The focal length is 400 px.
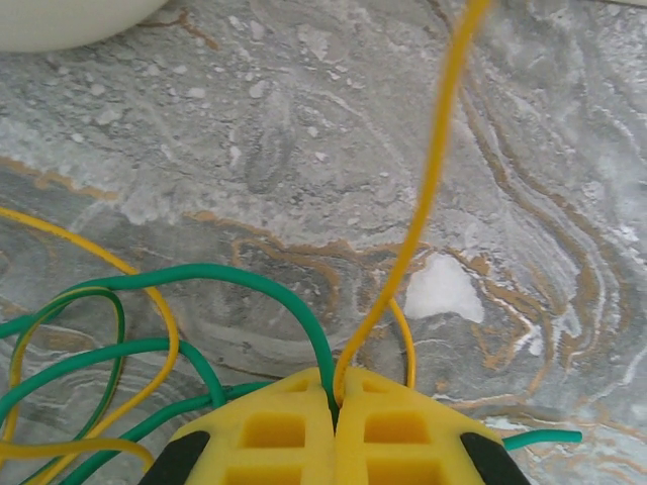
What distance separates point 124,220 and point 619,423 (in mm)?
138

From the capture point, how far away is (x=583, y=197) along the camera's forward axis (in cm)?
11.1

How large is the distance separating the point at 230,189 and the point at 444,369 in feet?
0.233

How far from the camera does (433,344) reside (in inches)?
3.99

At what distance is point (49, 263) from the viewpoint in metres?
0.094

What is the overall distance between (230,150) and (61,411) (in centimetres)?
7.4

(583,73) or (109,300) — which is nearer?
(109,300)

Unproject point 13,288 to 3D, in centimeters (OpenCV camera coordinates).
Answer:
(-7.4, 1.1, 9.2)

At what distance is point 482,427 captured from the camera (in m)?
0.065

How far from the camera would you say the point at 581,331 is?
0.348ft

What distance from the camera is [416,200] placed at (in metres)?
0.106

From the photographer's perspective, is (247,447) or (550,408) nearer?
(247,447)

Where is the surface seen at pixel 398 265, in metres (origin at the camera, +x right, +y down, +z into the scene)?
(0.018, 0.006, 0.102)

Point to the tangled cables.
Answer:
[202,270]

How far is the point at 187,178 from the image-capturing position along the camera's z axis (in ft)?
0.327

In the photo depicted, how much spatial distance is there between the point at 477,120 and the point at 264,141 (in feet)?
0.194

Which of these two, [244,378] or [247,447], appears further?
[244,378]

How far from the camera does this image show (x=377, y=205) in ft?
0.342
